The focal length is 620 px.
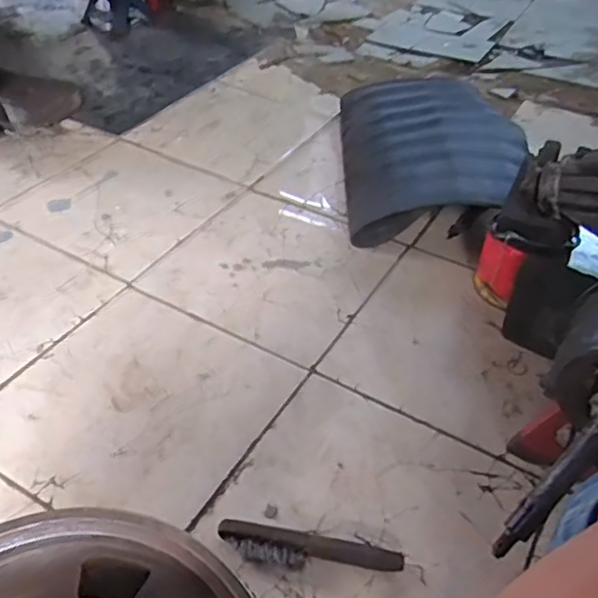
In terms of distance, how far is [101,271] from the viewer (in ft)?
4.04

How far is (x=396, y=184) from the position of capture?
4.361 ft

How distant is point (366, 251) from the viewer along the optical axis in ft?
4.28

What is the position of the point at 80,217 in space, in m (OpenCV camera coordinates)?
(-0.473, -0.177, 1.354)

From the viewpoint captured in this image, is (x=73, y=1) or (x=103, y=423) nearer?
(x=103, y=423)

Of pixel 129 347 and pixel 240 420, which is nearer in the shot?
pixel 240 420

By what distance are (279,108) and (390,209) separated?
1.677 ft

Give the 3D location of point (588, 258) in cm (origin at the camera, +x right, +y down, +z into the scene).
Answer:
(59.4, -8.3, 128.1)

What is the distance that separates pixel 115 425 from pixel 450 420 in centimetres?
52.3

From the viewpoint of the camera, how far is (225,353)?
3.552 feet

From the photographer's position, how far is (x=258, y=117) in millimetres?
1637

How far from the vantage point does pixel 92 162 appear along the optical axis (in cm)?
152.3

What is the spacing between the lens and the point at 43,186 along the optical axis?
1.43 m

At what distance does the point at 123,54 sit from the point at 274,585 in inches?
66.23

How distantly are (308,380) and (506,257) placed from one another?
1.372 ft

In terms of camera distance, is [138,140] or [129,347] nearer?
[129,347]

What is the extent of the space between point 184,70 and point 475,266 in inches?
43.72

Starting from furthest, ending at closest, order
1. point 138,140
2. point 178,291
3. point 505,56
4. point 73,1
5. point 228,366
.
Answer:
1. point 73,1
2. point 505,56
3. point 138,140
4. point 178,291
5. point 228,366

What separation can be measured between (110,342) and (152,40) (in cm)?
128.1

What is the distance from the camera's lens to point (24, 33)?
2065 millimetres

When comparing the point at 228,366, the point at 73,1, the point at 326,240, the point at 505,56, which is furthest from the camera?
the point at 73,1

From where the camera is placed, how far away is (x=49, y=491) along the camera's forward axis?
34.55 inches

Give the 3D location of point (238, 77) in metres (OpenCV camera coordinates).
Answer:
(-0.177, -0.653, 1.840)
